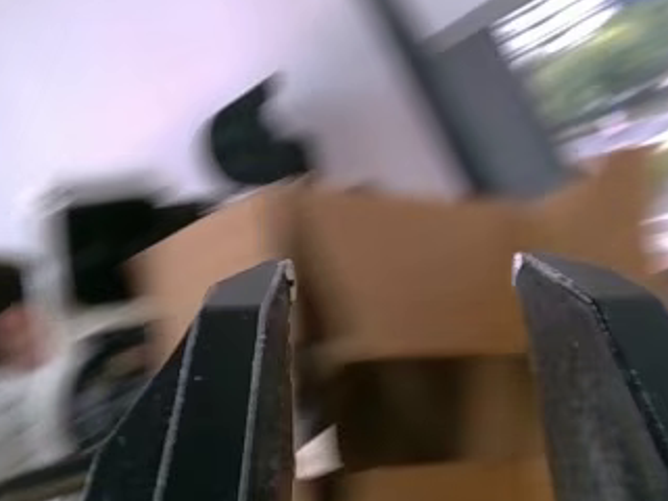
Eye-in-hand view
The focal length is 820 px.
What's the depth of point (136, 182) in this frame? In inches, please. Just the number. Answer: 11.3
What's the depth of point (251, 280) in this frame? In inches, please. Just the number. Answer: 3.5
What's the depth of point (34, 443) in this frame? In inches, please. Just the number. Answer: 11.4
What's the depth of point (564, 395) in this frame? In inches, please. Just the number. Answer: 3.2
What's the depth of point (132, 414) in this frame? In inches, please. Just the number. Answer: 2.8
